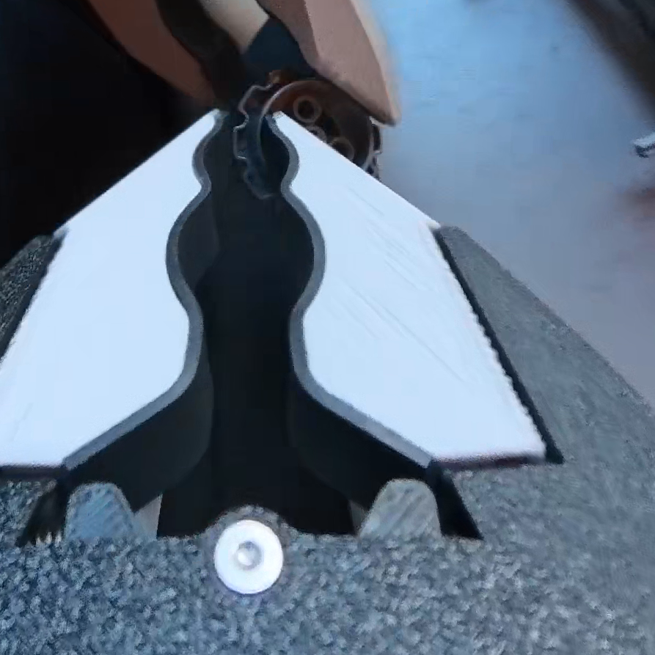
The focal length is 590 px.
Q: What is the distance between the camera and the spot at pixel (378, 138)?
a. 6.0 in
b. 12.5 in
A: a.
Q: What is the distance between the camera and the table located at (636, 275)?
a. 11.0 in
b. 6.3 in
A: b.
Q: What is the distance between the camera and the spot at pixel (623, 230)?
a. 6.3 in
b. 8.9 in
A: a.
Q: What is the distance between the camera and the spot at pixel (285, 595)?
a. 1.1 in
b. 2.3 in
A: b.
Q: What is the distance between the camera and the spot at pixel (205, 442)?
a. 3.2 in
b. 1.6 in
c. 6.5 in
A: a.
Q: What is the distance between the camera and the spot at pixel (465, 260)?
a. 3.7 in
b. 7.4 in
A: a.
